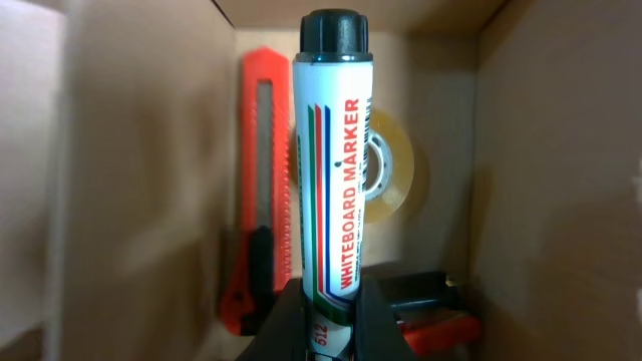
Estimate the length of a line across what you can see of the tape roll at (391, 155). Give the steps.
Actual size ≈ 4.9 cm
Edges: (387, 217), (393, 120)
Size in the image = √((393 − 387)² + (217 − 120)²) = 97 px
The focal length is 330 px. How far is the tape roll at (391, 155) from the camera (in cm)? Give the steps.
Distance from the camera = focal length × actual size / size in the image = 330 × 4.9 / 97 = 16.7 cm
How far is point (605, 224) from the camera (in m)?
0.084
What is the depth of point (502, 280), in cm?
13.7
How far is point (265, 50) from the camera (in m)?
0.166
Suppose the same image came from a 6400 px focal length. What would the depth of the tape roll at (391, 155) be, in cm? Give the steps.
Distance from the camera = focal length × actual size / size in the image = 6400 × 4.9 / 97 = 323.3 cm
